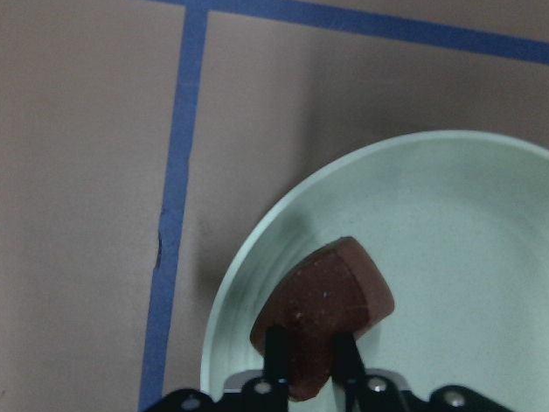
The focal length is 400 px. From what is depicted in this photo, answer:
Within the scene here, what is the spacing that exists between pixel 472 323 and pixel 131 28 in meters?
0.200

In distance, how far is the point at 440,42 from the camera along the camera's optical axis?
0.179 m

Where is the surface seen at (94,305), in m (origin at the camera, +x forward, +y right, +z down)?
(0.180, -0.080, 0.044)

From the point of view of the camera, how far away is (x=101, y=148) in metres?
0.175

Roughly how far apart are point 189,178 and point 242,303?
5.9cm

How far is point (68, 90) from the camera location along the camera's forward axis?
6.80 inches

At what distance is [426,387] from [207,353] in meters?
0.104

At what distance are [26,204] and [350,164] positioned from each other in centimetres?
13.9

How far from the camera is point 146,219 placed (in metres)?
0.178

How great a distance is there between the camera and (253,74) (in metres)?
0.176

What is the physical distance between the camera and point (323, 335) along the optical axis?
0.473 feet

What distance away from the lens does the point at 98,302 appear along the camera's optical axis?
0.180 meters

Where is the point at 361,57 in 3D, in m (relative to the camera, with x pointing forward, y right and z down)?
(0.178, 0.038, -0.065)

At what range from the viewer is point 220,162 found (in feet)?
0.583

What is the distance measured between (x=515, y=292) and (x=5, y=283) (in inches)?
9.03

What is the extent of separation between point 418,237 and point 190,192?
10.4 cm

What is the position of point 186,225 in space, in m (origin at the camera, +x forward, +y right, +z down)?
(0.179, -0.039, 0.009)

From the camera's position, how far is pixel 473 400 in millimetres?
104
